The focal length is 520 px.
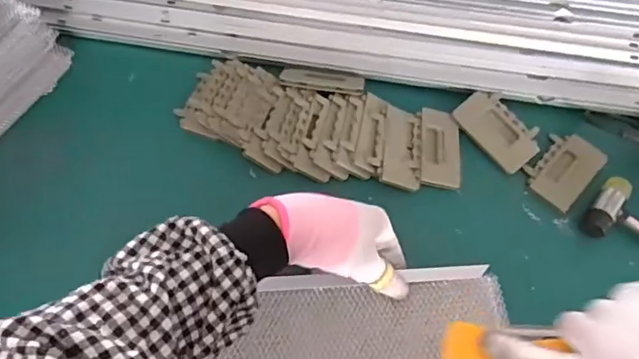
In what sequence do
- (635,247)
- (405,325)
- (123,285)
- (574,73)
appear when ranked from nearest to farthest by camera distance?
1. (123,285)
2. (405,325)
3. (635,247)
4. (574,73)

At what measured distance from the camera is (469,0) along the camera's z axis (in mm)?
559

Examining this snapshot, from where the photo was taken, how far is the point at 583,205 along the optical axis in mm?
507

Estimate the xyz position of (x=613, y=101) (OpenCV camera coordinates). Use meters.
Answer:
(0.305, -0.081, 0.543)

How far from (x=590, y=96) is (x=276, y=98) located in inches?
12.89

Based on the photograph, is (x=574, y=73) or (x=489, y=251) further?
(x=574, y=73)

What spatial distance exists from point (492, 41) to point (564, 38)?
0.075 meters

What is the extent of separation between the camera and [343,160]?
50.2cm

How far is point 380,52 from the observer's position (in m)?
0.574

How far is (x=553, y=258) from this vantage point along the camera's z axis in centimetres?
49.7

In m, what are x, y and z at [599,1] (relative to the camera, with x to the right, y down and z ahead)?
(0.293, -0.187, 0.546)

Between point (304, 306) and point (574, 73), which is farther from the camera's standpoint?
point (574, 73)

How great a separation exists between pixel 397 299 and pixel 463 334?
0.279ft

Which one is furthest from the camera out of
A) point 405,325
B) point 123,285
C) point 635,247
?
point 635,247

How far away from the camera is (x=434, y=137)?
53.0 cm

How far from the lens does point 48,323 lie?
266mm

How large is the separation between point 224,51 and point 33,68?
191mm

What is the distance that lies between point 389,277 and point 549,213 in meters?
0.188

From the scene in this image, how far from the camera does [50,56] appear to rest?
0.534 metres

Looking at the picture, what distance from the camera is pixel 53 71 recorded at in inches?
21.35

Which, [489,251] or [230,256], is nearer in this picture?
[230,256]

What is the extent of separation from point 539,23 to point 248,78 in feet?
1.032

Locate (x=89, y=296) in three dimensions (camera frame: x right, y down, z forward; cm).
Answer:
(-12.9, 6.5, 29.3)
